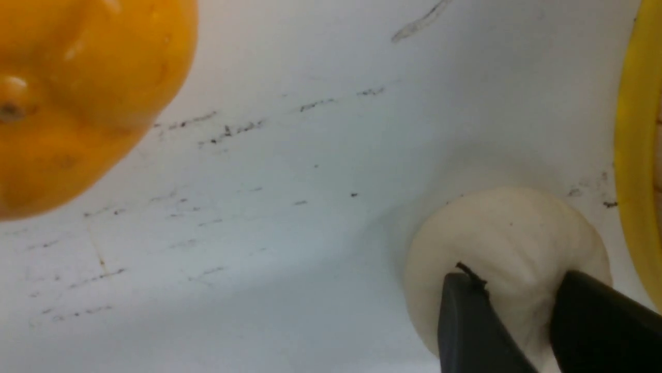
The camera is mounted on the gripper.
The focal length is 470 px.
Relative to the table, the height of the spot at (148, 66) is 4.3 cm.
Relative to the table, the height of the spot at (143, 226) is 0.0 cm.
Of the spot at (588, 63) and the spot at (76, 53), the spot at (588, 63) is lower.
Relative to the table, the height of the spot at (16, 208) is 4.8 cm.
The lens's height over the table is 13.0 cm.
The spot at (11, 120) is 5.4 cm above the table.
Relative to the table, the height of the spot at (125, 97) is 4.4 cm.
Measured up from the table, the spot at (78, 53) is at 5.2 cm.
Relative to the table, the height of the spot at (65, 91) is 5.1 cm.
